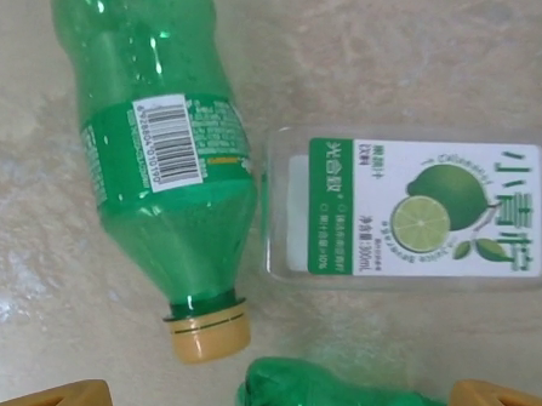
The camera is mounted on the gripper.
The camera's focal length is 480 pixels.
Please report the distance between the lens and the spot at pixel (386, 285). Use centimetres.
22.0 cm

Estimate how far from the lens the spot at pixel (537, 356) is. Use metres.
0.221 m

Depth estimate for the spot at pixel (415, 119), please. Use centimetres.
23.0 cm

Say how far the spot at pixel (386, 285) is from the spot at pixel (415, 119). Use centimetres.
8.0 cm

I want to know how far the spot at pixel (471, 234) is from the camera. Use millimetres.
183 mm

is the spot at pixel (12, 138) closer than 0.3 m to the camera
yep

